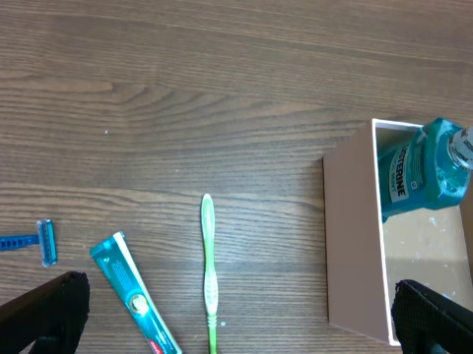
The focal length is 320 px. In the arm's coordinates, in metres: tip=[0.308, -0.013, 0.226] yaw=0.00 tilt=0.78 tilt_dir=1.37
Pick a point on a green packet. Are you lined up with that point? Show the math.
Green packet: pixel (110, 254)
Going straight down, the gripper lands at: (191, 281)
Error right in the image ≈ -0.077 m
Error up in the image ≈ 0.024 m
Image right, in the arm's axes = (cos(yaw), sin(yaw)) = (cos(0.00), sin(0.00)) = (1.000, 0.000)
Image up, in the arm's axes = (-sin(yaw), cos(yaw)) = (0.000, 1.000)
Move = error right × image right + error up × image up = -0.077 × (1.000, 0.000) + 0.024 × (0.000, 1.000) = (-0.077, 0.024) m
New position = tip + move = (0.308, -0.013) + (-0.077, 0.024) = (0.231, 0.011) m
Distance to move = √((-0.077)² + 0.024²) = 0.081 m
Lined up (within 0.02 m)? 0.081 ≥ 0.02, so no
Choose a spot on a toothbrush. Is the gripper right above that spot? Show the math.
Toothbrush: pixel (211, 288)
Going straight down, the gripper lands at: (191, 281)
Error right in the image ≈ 0.019 m
Error up in the image ≈ -0.006 m
Image right, in the arm's axes = (cos(yaw), sin(yaw)) = (cos(0.00), sin(0.00)) = (1.000, 0.000)
Image up, in the arm's axes = (-sin(yaw), cos(yaw)) = (0.000, 1.000)
Move = error right × image right + error up × image up = 0.019 × (1.000, 0.000) + (-0.006) × (0.000, 1.000) = (0.019, -0.006) m
New position = tip + move = (0.308, -0.013) + (0.019, -0.006) = (0.327, -0.019) m
Distance to move = √(0.019² + (-0.006)²) = 0.01992 m
Lined up (within 0.02 m)? 0.01992 < 0.02, so yes
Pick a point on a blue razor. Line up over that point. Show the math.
Blue razor: pixel (3, 242)
Going straight down, the gripper lands at: (191, 281)
Error right in the image ≈ -0.174 m
Error up in the image ≈ 0.033 m
Image right, in the arm's axes = (cos(yaw), sin(yaw)) = (cos(0.00), sin(0.00)) = (1.000, 0.000)
Image up, in the arm's axes = (-sin(yaw), cos(yaw)) = (0.000, 1.000)
Move = error right × image right + error up × image up = -0.174 × (1.000, 0.000) + 0.033 × (0.000, 1.000) = (-0.174, 0.033) m
New position = tip + move = (0.308, -0.013) + (-0.174, 0.033) = (0.134, 0.020) m
Distance to move = √((-0.174)² + 0.033²) = 0.177 m
Lined up already (within 0.02 m)? 0.177 ≥ 0.02, so no
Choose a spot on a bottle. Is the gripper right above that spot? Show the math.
Bottle: pixel (426, 167)
Going straight down, the gripper lands at: (191, 281)
Error right in the image ≈ 0.175 m
Error up in the image ≈ 0.089 m
Image right, in the arm's axes = (cos(yaw), sin(yaw)) = (cos(0.00), sin(0.00)) = (1.000, 0.000)
Image up, in the arm's axes = (-sin(yaw), cos(yaw)) = (0.000, 1.000)
Move = error right × image right + error up × image up = 0.175 × (1.000, 0.000) + 0.089 × (0.000, 1.000) = (0.175, 0.089) m
New position = tip + move = (0.308, -0.013) + (0.175, 0.089) = (0.483, 0.076) m
Distance to move = √(0.175² + 0.089²) = 0.196 m
Lined up (within 0.02 m)? 0.196 ≥ 0.02, so no
